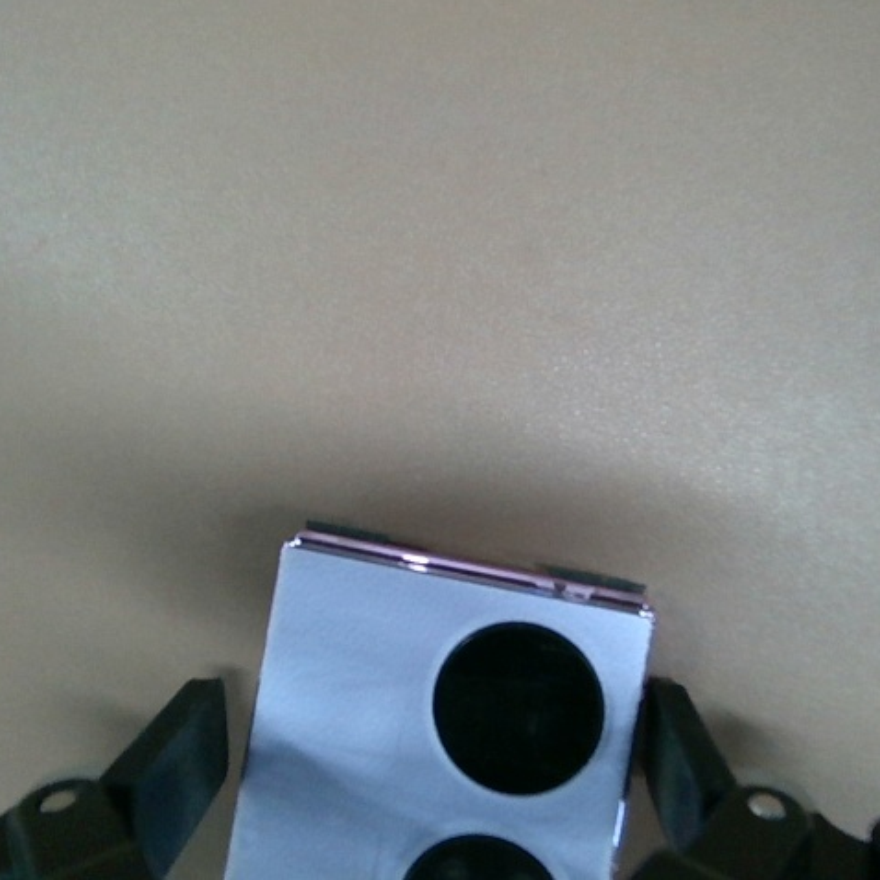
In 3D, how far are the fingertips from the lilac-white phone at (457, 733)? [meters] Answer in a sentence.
Right now, the lilac-white phone at (457, 733) is 0.032 meters from the gripper tips.

